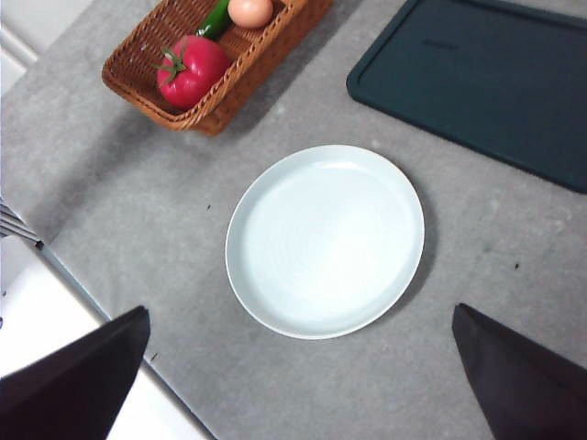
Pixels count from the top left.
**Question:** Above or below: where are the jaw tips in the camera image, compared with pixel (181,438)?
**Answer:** above

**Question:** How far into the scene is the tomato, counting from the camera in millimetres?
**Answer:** 452

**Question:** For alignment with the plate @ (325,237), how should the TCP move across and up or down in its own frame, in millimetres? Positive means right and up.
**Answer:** [22, -83]

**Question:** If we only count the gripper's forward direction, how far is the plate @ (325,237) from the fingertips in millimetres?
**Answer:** 247

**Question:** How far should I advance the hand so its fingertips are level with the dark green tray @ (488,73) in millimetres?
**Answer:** 317

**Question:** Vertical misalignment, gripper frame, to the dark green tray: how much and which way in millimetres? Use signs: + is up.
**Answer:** 58

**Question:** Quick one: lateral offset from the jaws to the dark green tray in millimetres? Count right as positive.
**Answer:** 179

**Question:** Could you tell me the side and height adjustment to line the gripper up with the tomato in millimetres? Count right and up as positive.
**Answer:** [-113, 68]

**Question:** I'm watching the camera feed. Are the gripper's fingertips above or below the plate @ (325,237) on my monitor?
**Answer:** below

